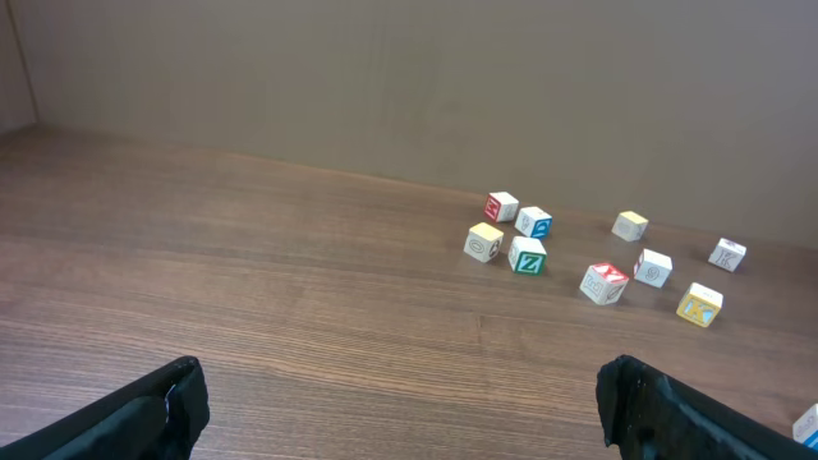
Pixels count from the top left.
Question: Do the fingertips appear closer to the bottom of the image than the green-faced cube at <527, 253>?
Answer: Yes.

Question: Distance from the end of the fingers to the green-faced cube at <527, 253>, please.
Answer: ~375mm.

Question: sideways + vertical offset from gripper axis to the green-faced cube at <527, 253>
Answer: 127mm to the right, then 147mm down.

